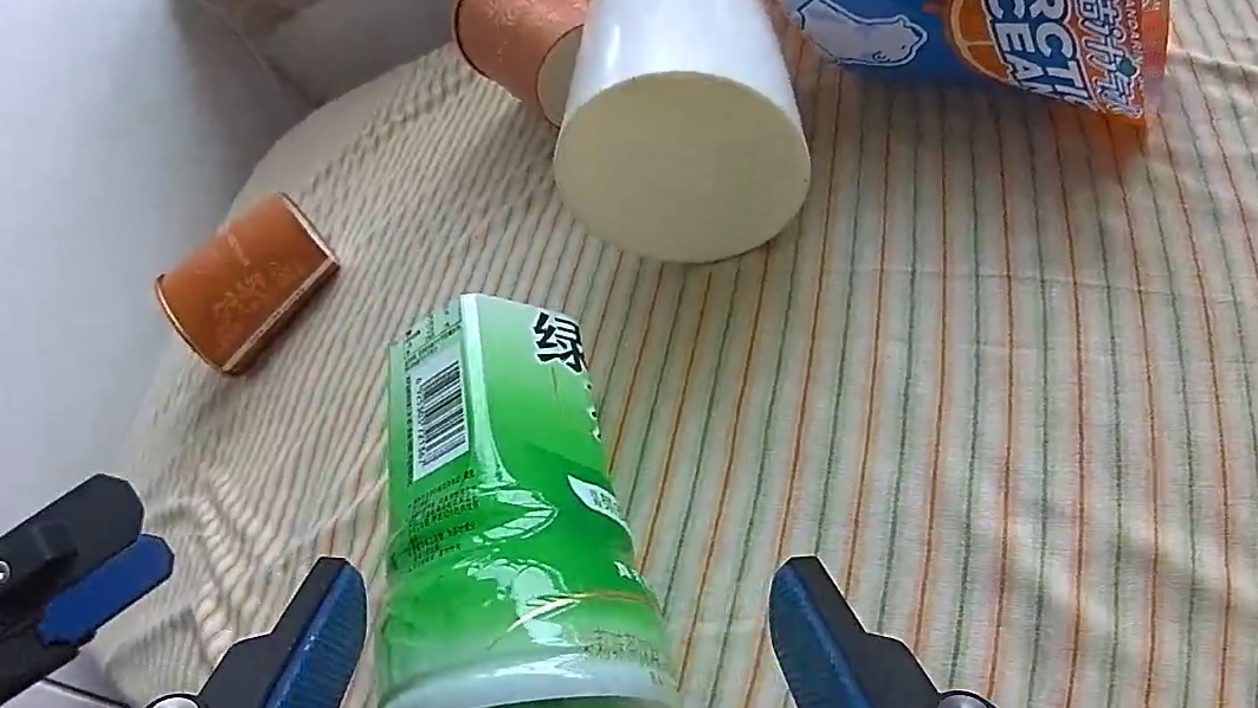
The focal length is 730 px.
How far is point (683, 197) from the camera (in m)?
0.205
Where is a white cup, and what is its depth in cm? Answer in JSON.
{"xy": [684, 159], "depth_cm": 19.4}
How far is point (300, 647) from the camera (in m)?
0.089
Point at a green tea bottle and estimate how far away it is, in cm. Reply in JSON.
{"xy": [520, 651], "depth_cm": 12.7}
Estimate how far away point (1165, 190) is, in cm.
14.6
